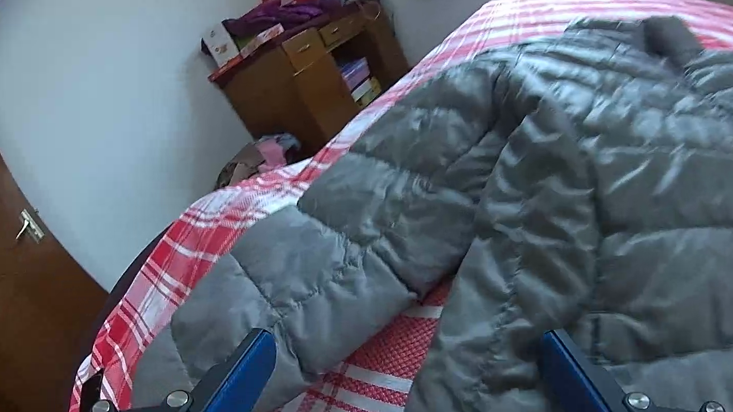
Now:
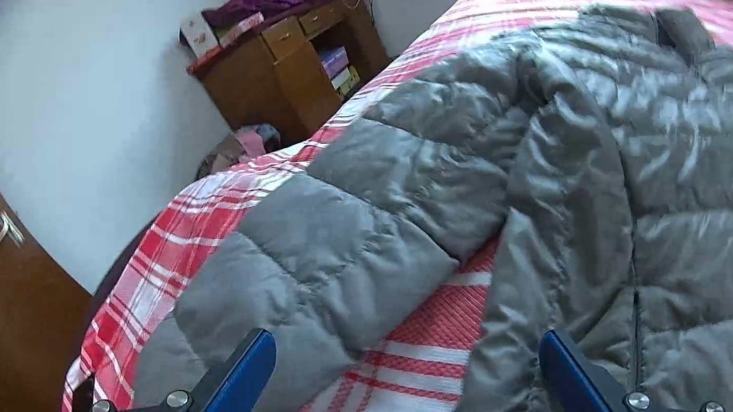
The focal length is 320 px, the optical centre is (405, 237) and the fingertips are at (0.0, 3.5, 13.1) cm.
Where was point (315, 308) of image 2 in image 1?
[281, 331]
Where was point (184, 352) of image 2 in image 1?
[175, 360]
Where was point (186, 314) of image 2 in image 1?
[178, 327]
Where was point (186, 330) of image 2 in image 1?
[177, 341]
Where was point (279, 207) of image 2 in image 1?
[266, 235]
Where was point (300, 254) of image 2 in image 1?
[277, 280]
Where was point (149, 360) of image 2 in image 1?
[147, 364]
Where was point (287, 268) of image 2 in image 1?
[264, 293]
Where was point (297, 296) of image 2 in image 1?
[268, 320]
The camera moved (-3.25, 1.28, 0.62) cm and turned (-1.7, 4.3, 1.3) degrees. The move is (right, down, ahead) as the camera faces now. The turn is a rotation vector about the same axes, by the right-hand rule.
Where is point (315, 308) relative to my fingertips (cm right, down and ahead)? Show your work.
Same point in image 1: (281, 331)
Lens distortion: too large to triangulate
Depth ≈ 14.5 cm
Right of the camera ≈ -4.3 cm
Down from the camera ≈ 3.3 cm
From the fingertips = (right, down, depth) − fingertips = (-4.3, 3.3, 14.5) − (0.0, 3.5, 13.1) = (-4.3, -0.2, 1.4) cm
Between the fingers? maybe
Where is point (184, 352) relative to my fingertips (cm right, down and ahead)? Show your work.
Same point in image 1: (175, 360)
Lens distortion: too large to triangulate
Depth ≈ 14.1 cm
Right of the camera ≈ -12.6 cm
Down from the camera ≈ 6.5 cm
From the fingertips = (right, down, depth) − fingertips = (-12.6, 6.5, 14.1) − (0.0, 3.5, 13.1) = (-12.6, 3.0, 1.0) cm
Between the fingers? no
